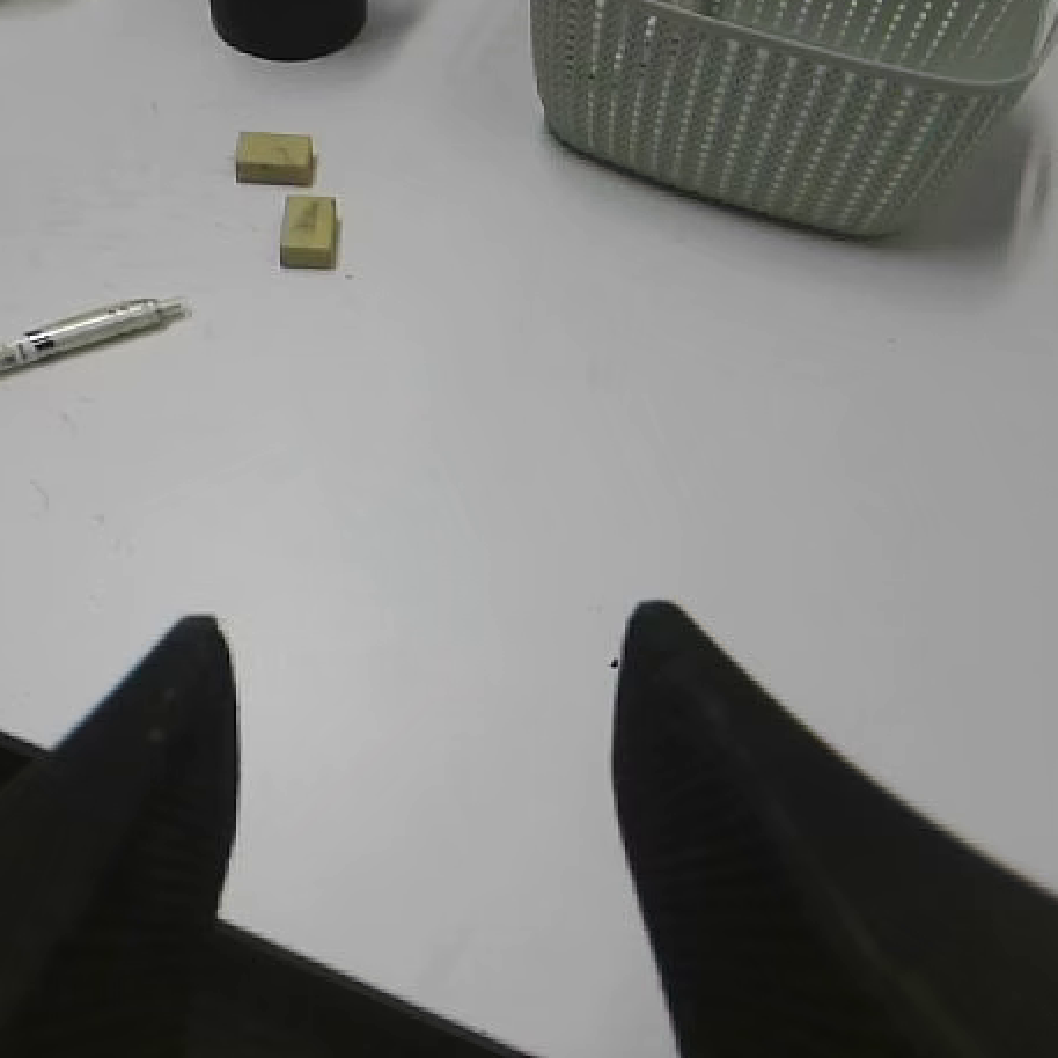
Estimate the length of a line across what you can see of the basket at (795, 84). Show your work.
Actual size ≈ 18.8 cm
Edge pixels: (540, 91), (1022, 91)
Apparent size = 1022 - 540 = 482 px
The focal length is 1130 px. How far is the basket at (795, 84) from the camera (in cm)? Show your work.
Distance = focal length * actual size / apparent size = 1130 * 18.8 / 482 = 44.1 cm
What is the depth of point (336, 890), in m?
0.324
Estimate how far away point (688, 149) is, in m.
0.474
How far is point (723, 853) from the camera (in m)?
0.088
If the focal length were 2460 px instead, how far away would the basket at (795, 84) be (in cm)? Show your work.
Distance = focal length * actual size / apparent size = 2460 * 18.8 / 482 = 96.0 cm
